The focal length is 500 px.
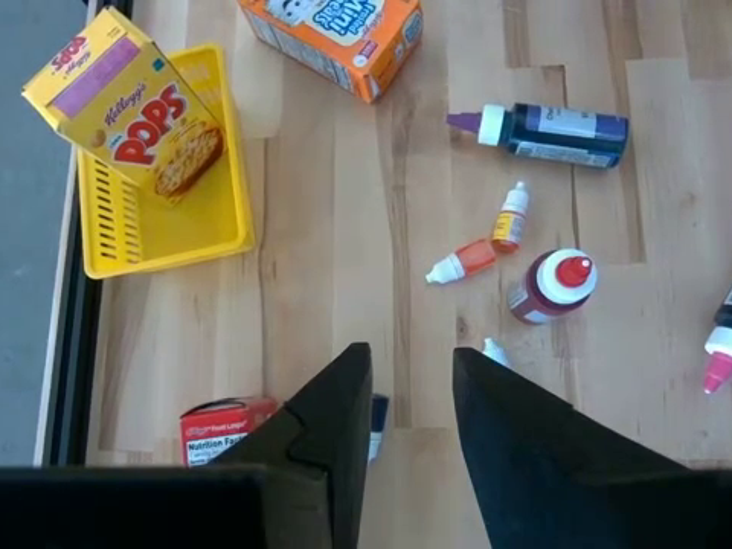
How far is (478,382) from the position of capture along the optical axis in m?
0.09

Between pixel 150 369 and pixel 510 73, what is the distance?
13.86 inches

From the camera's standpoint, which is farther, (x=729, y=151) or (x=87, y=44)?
(x=729, y=151)

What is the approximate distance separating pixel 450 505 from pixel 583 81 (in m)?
0.32

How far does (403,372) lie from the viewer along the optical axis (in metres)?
0.34

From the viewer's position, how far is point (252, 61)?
0.41 m

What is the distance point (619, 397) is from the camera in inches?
12.72

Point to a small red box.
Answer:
(227, 432)

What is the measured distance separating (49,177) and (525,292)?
149.4cm

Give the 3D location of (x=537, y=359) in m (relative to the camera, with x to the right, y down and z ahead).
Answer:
(0.117, 0.058, 0.334)

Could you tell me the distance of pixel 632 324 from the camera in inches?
13.03

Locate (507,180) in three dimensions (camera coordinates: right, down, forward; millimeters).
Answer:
(103, -68, 361)

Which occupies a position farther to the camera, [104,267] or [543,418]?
[104,267]

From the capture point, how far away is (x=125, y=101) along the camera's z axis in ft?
0.94

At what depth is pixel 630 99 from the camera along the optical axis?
36.1 cm

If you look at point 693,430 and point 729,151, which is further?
point 729,151

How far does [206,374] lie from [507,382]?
31.5cm

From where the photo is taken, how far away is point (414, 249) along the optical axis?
360 mm
